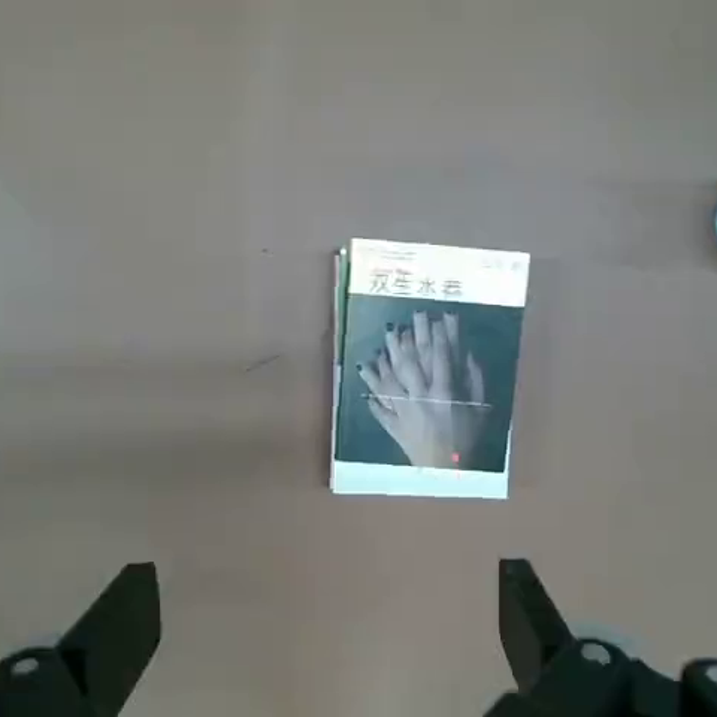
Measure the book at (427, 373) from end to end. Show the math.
Physical span ~ 24.2 cm
Edges: (424, 495), (432, 245)
Span in pixels = sqrt((432 - 424)**2 + (495 - 245)**2) = 250 px
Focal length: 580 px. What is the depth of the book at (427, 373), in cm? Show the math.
Depth = focal length * physical span / span in pixels = 580 * 24.2 / 250 = 56.1 cm
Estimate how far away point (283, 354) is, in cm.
58.9
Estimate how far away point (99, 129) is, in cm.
55.4
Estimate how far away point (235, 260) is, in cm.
57.5
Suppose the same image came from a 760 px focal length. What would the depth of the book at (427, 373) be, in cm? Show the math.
Depth = focal length * physical span / span in pixels = 760 * 24.2 / 250 = 73.6 cm
